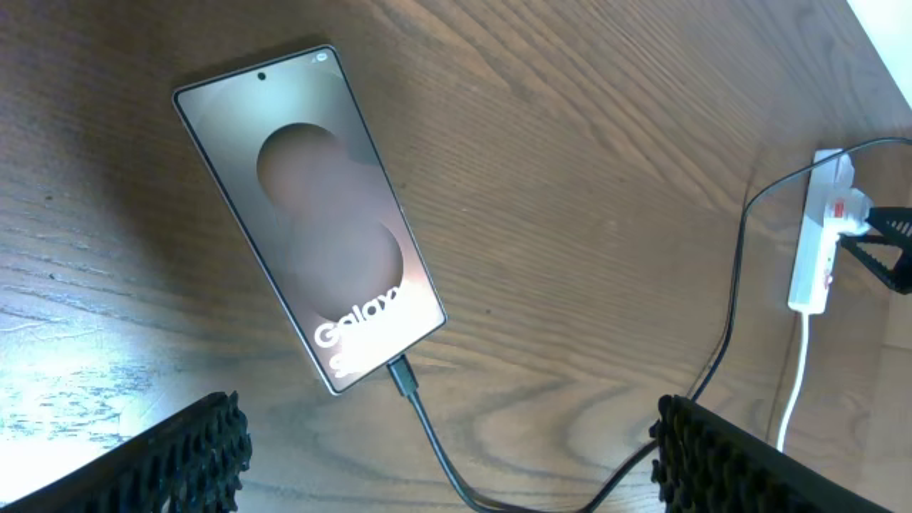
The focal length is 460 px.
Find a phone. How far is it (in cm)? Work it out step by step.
Pixel: (274, 121)
Opposite edges: (249, 67), (394, 357)
Span in the image = √((394 - 249)² + (357 - 67)²) = 324 px
Physical span ≈ 16.1 cm
Depth = focal length · physical span / span in the image = 460 · 16.1 / 324 = 22.9 cm
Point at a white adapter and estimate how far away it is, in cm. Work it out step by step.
Pixel: (837, 205)
Opposite edges: (819, 313), (847, 156)
Span in the image = √((847 - 819)² + (313 - 156)²) = 159 px
Physical span ≈ 20.2 cm
Depth = focal length · physical span / span in the image = 460 · 20.2 / 159 = 58.4 cm
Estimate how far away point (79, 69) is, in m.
0.180
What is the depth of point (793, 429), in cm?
62.6
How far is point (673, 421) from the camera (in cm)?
9.0
